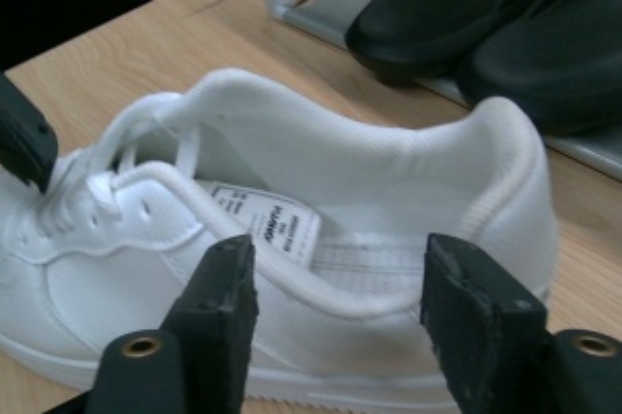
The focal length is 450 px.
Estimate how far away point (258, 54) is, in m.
0.358
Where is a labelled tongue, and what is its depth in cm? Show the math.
Position in the image: (279, 219)
Opposite edges: (216, 181), (314, 242)
Apparent span = √((314 − 216)² + (242 − 181)²) = 115 px
Real span ≈ 4.7 cm
Distance from the camera = focal length × real span ÷ apparent span = 450 × 4.7 ÷ 115 = 18.4 cm
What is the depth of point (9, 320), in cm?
18.2
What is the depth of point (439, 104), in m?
0.279
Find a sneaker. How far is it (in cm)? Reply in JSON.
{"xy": [223, 159], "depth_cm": 17.1}
